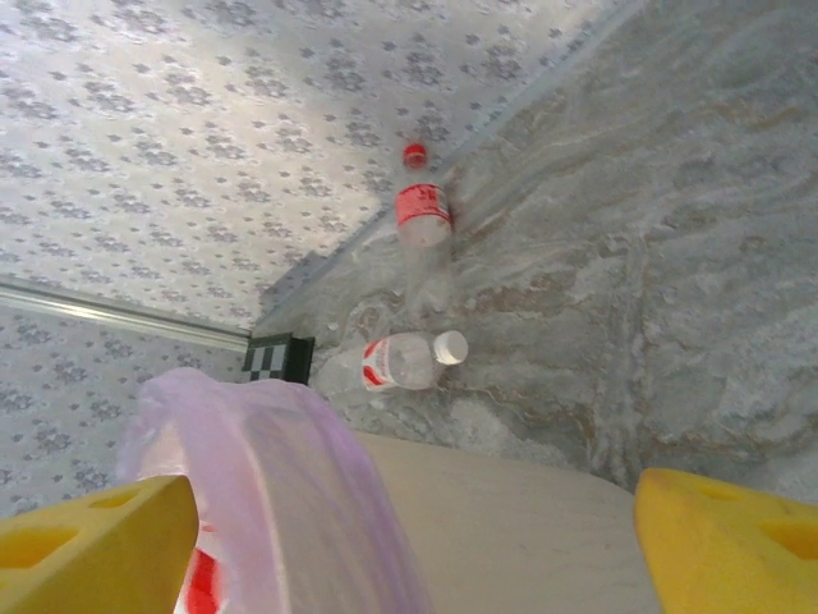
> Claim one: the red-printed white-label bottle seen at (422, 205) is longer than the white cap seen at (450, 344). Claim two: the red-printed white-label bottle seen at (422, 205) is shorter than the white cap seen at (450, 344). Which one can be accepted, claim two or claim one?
Claim one
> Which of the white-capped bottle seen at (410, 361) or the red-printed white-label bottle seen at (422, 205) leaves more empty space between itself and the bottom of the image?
The red-printed white-label bottle
